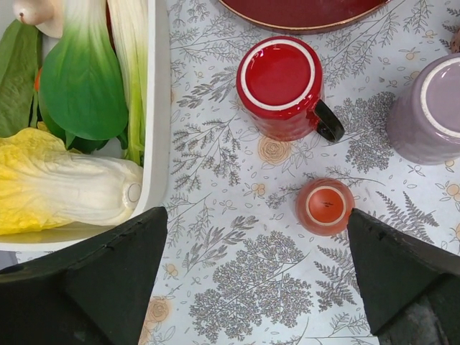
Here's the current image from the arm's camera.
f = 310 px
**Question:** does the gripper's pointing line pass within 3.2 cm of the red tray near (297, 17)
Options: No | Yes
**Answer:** No

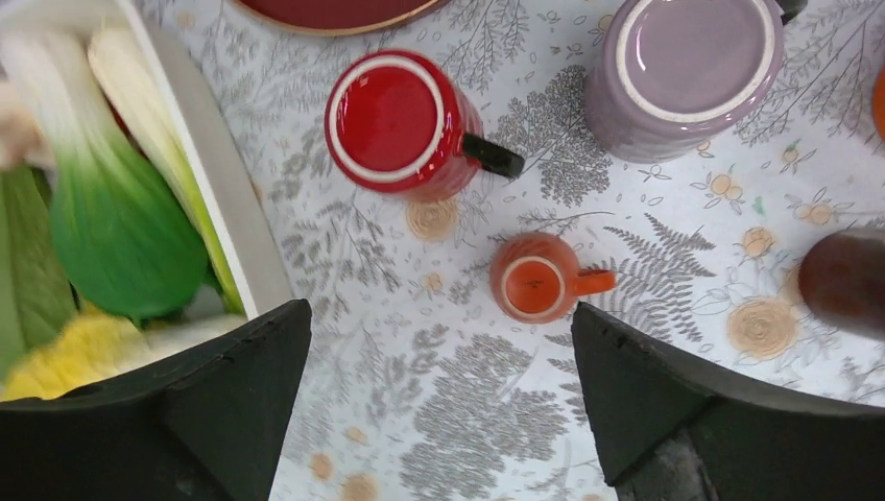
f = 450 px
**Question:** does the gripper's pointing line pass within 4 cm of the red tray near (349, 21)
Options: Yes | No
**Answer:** No

